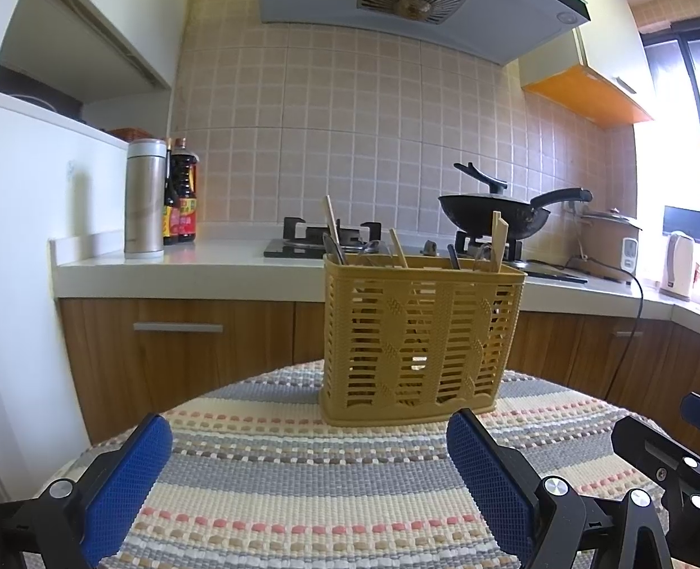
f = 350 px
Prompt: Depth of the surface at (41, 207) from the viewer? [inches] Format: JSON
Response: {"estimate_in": 14.1}

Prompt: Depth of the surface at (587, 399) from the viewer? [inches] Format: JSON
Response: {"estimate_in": 13.3}

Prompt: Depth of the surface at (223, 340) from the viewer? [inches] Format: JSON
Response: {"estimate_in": 18.9}

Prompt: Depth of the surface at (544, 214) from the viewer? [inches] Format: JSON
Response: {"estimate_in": 30.0}

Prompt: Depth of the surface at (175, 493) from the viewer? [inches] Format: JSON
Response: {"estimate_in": 7.4}

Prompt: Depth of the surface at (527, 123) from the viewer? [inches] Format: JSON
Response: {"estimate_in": 44.0}

